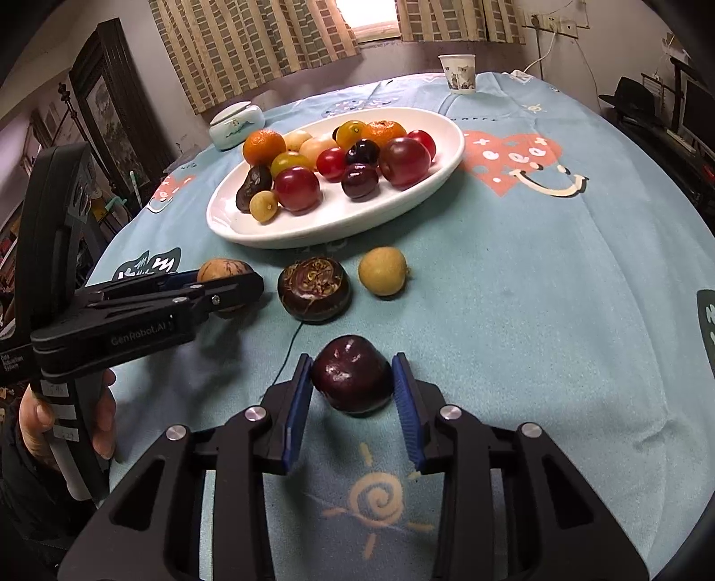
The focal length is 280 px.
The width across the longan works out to 27 mm.
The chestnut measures 40 mm across.
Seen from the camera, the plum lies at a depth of 107 mm.
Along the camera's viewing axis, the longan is 144 mm out.
